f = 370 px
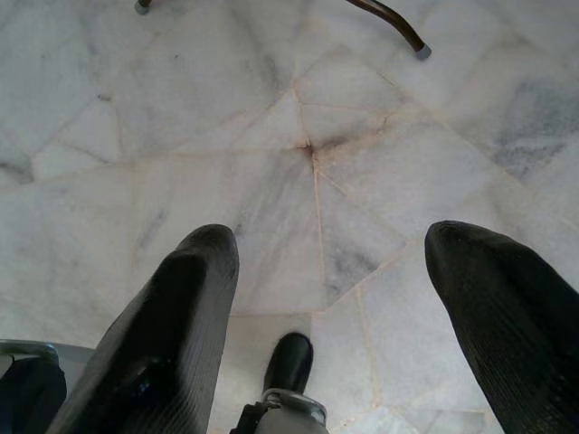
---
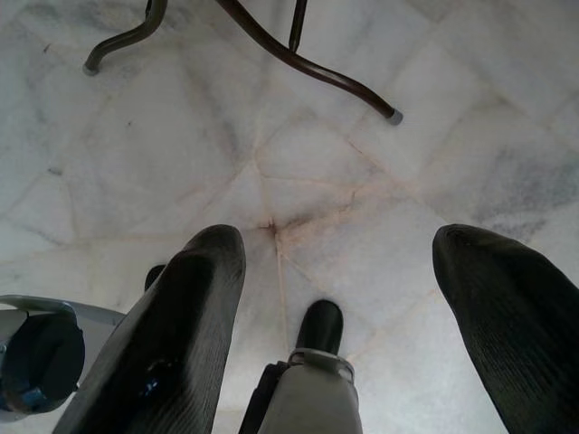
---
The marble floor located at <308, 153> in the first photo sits 28.6 inches from the camera.
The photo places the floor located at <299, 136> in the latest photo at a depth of 27.7 inches.
